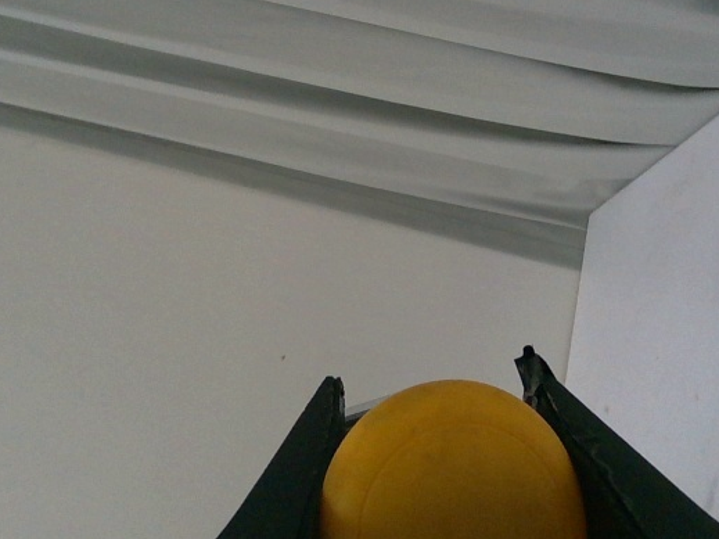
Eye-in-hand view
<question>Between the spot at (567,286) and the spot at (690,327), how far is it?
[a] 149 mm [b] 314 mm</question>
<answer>[b] 314 mm</answer>
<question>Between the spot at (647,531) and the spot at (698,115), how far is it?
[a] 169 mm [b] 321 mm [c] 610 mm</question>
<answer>[c] 610 mm</answer>
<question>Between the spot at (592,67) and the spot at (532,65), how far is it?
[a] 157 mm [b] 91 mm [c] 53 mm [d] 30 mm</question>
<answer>[c] 53 mm</answer>
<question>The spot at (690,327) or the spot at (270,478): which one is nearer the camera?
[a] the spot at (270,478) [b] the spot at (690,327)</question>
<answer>[a] the spot at (270,478)</answer>
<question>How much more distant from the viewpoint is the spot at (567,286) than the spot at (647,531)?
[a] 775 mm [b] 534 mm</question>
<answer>[a] 775 mm</answer>
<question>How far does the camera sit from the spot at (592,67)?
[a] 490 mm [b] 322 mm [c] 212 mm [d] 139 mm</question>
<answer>[a] 490 mm</answer>
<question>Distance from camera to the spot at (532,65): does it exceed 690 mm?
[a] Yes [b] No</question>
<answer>[b] No</answer>
